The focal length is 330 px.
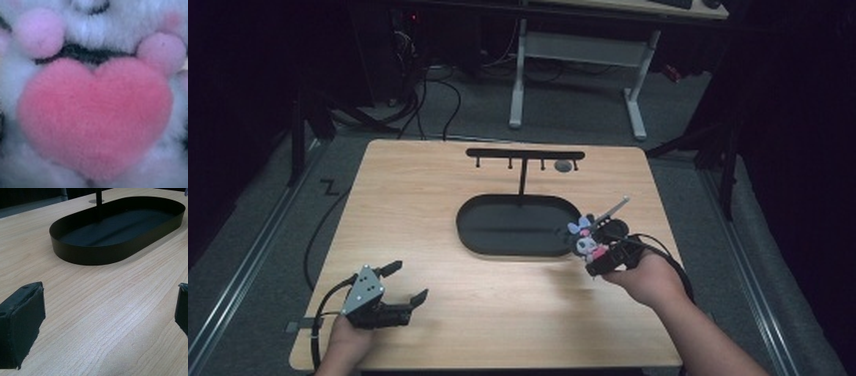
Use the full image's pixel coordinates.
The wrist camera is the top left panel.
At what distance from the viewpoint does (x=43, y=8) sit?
5.8 cm

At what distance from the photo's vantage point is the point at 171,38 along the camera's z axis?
0.060 metres

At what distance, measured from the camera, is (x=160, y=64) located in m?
0.060

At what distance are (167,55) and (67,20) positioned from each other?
18 mm

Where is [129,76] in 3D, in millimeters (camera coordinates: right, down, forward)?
(6, -3, 59)

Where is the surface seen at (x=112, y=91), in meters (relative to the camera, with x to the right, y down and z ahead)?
(0.003, 0.000, 0.058)

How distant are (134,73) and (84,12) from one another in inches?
0.54

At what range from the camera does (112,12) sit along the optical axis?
0.189ft

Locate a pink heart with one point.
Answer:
[93,73]

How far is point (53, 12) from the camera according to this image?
58 millimetres

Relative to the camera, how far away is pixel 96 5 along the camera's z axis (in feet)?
0.186

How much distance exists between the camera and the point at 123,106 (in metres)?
0.059

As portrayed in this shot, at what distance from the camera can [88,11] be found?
0.057m
